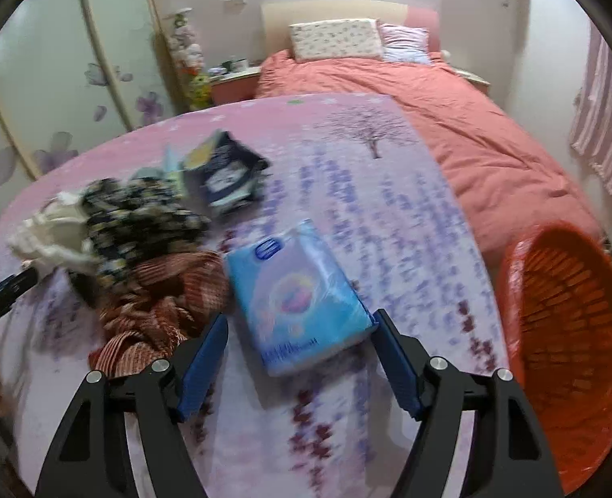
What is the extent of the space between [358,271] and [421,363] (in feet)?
0.249

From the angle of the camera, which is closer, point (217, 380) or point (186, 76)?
point (217, 380)

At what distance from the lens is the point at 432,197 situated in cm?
17.6

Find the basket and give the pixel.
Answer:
(562,312)

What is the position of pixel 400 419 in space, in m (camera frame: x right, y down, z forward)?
(0.046, 0.081, 0.093)

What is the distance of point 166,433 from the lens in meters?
0.043

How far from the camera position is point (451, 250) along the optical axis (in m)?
0.147

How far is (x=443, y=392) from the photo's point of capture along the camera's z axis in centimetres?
5.7

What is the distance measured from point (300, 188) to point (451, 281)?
0.421 ft

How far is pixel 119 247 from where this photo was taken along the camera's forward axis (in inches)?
4.39

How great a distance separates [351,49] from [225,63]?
102.9cm

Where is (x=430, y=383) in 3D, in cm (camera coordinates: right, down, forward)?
(4.1, 4.4, 6.6)

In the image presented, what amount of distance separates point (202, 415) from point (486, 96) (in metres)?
2.654

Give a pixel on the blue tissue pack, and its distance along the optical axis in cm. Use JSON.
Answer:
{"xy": [296, 295], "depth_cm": 11.0}

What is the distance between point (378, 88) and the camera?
3.448ft

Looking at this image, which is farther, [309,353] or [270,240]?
[270,240]

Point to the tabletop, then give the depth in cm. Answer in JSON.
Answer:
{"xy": [401, 214], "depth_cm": 16.8}

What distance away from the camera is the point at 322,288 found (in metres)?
0.110

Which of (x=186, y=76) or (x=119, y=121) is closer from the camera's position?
(x=119, y=121)

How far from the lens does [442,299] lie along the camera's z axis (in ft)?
0.419
